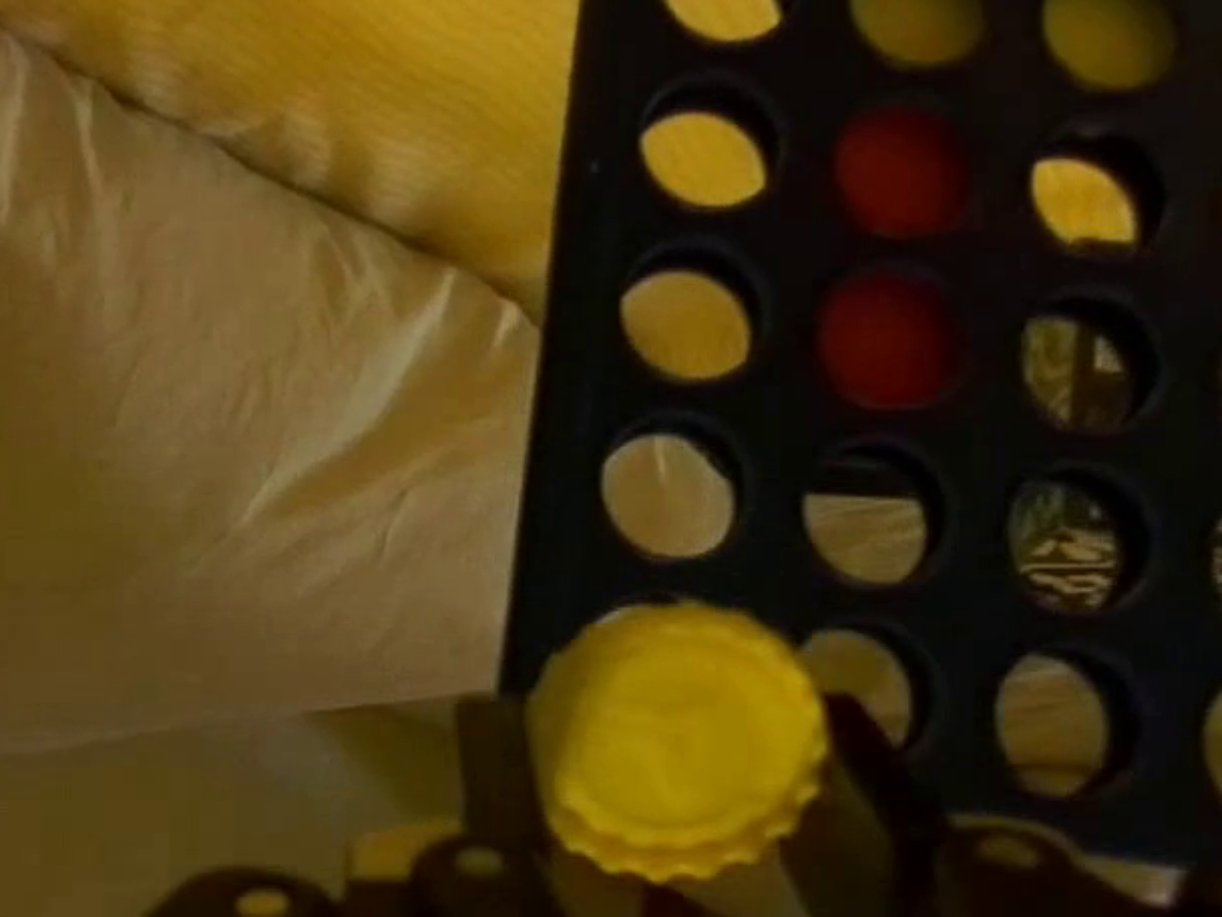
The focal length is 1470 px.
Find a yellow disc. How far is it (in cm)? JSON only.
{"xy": [676, 708], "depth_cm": 14.9}
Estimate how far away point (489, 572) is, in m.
0.602
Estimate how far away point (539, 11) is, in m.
0.428
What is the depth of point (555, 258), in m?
0.260
